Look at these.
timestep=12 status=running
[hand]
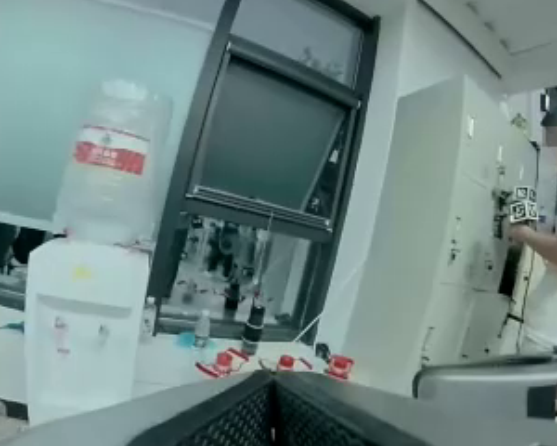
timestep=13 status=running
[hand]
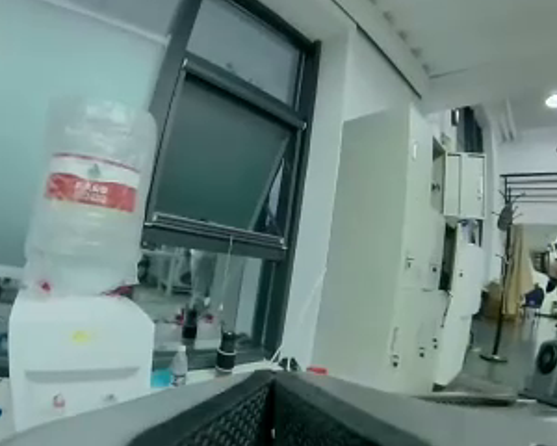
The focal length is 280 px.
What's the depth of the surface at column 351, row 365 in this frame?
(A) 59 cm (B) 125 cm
(B)
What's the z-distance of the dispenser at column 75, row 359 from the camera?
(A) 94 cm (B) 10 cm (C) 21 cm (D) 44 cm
(D)
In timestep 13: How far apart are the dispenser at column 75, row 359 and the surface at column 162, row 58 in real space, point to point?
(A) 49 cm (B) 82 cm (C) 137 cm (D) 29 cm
(C)
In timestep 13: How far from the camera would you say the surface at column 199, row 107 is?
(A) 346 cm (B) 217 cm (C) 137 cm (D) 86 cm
(C)
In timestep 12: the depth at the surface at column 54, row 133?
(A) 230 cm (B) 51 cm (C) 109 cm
(C)
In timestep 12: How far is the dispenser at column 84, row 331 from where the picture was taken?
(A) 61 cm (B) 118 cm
(A)
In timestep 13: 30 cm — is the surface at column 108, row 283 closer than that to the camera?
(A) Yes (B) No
(B)
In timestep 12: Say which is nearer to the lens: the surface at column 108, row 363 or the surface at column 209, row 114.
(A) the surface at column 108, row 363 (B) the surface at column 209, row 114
(A)
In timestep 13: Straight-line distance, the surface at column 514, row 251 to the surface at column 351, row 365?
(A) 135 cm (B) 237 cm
(B)
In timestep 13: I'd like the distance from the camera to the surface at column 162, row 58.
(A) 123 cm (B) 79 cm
(A)
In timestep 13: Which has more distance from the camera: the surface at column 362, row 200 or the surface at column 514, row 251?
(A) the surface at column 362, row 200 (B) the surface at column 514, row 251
(B)
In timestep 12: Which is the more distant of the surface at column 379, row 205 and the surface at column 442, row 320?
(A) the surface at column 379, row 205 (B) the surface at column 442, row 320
(A)
